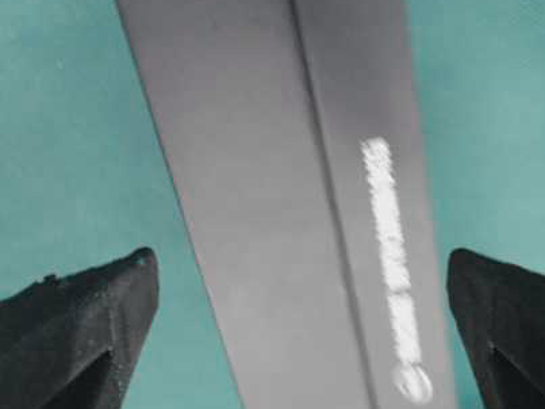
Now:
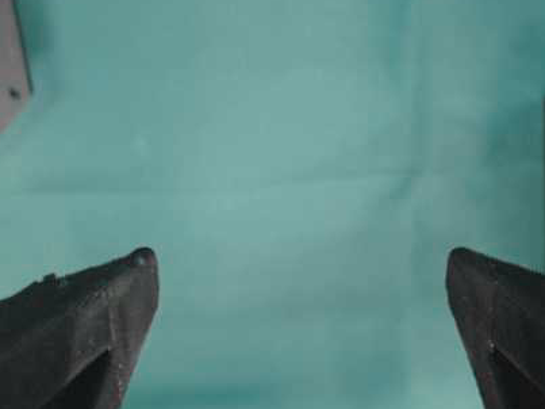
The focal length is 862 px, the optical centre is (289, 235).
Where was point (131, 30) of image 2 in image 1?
out of view
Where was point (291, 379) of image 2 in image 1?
out of view
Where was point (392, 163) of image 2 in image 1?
out of view
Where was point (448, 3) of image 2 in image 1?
out of view
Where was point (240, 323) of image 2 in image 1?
out of view
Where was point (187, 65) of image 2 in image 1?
out of view
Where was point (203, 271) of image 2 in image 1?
out of view
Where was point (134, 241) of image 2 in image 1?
out of view
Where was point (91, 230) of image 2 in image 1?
out of view
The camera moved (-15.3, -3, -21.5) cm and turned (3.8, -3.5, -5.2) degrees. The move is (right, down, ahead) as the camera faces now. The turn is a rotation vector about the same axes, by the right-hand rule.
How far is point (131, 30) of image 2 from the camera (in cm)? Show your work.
Match in image 1: out of view, so can't triangulate
Depth by eye ≈ 39.9 cm
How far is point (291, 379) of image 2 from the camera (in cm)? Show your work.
Match in image 1: out of view, so can't triangulate
Depth by eye ≈ 52.1 cm
